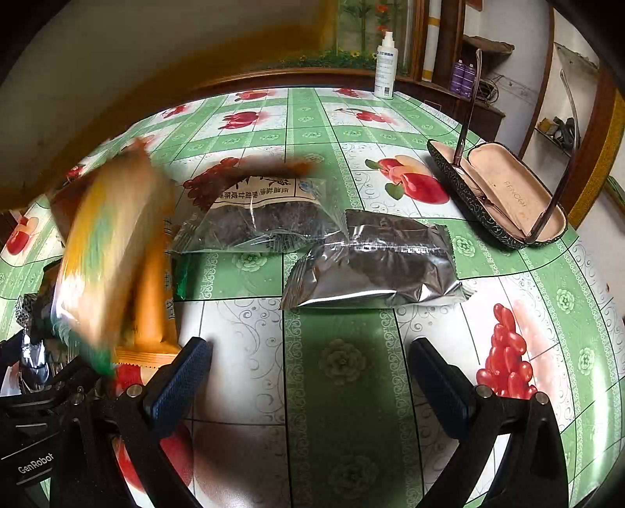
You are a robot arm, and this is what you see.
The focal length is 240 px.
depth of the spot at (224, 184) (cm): 20.1
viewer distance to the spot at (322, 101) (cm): 37.8
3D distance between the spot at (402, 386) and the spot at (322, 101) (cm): 47.1
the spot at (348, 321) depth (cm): 12.5
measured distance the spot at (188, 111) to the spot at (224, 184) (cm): 40.0
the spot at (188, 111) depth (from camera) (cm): 40.7
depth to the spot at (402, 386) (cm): 10.2
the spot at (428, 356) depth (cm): 8.9
